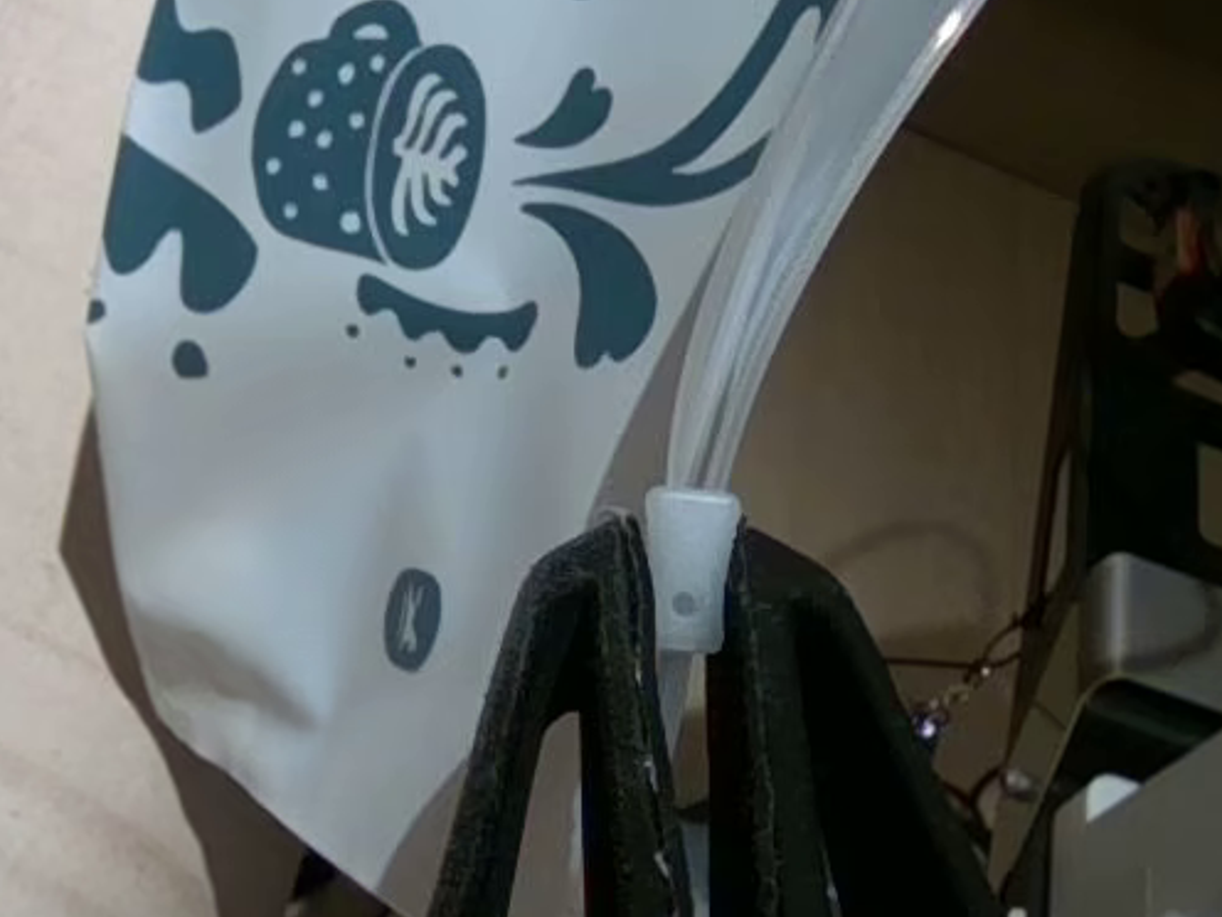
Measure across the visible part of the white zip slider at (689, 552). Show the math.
Real span ≈ 1.2 cm
Edges: (681, 653), (694, 491)
Span in pixels = sqrt((694 - 681)^2 + (653 - 491)^2) = 163 px
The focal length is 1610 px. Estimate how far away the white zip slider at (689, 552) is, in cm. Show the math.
Depth = focal length * real span / span in pixels = 1610 * 1.2 / 163 = 11.9 cm
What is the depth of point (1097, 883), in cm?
46.4
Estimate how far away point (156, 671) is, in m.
0.194
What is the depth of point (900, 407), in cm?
136.9
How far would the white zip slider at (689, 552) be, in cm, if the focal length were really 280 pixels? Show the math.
Depth = focal length * real span / span in pixels = 280 * 1.2 / 163 = 2.1 cm
